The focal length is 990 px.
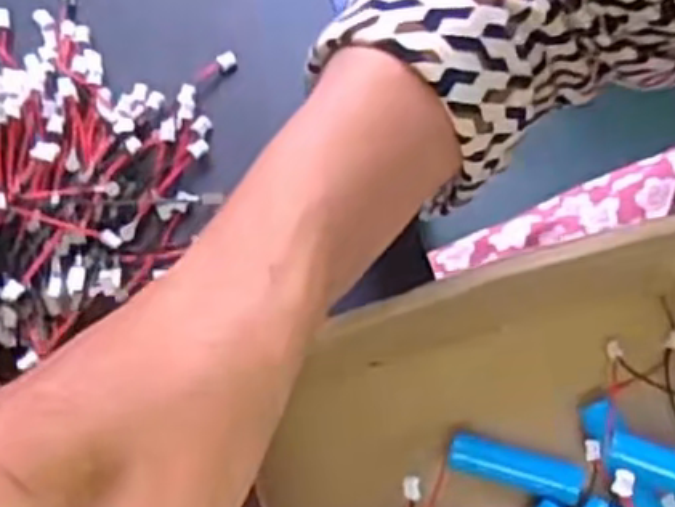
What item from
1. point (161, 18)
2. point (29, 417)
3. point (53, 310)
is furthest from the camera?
point (161, 18)

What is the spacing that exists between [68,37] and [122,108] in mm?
41

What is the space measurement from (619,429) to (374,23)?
6.55 inches

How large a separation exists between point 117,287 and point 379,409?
0.364 ft

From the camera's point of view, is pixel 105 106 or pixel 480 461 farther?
pixel 105 106

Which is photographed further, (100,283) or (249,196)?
(100,283)

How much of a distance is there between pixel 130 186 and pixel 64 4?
0.299 feet

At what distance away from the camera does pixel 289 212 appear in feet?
0.812

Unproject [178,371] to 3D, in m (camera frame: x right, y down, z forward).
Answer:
(-0.033, 0.025, 0.214)

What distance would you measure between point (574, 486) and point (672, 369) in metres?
0.061

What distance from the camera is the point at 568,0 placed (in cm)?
32.6

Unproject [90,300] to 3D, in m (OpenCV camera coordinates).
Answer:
(-0.094, 0.018, 0.391)

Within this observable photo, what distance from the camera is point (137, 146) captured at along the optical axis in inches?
16.01

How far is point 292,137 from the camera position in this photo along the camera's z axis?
0.909 feet

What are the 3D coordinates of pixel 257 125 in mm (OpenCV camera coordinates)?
(-33, -53, 415)

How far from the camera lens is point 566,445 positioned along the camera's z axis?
369mm

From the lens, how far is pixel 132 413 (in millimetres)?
211

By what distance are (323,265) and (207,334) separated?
0.113 ft

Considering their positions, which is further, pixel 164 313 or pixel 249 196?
pixel 249 196

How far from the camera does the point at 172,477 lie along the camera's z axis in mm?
210

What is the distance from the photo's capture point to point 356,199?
25.4cm

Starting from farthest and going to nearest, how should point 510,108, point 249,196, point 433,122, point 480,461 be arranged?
point 480,461 → point 510,108 → point 433,122 → point 249,196

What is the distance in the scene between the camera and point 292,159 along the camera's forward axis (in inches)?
10.57
